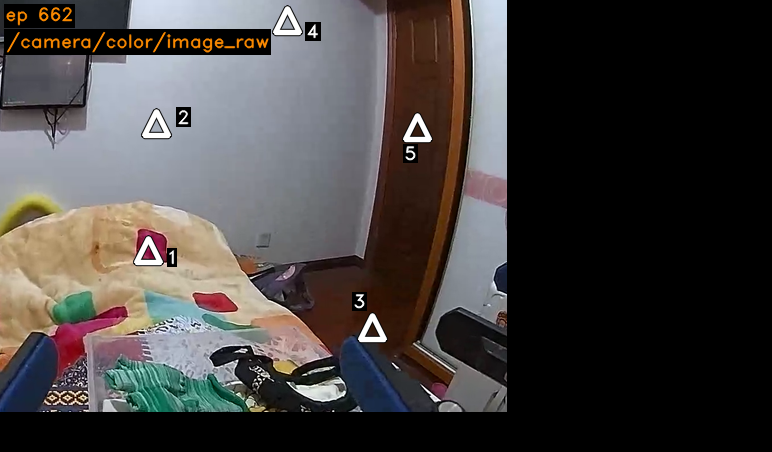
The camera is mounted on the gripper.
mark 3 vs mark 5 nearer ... Mark 3.
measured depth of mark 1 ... 86 centimeters.
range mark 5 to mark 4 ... 104 centimeters.
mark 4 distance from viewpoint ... 186 centimeters.
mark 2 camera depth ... 164 centimeters.
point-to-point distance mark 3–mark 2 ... 153 centimeters.
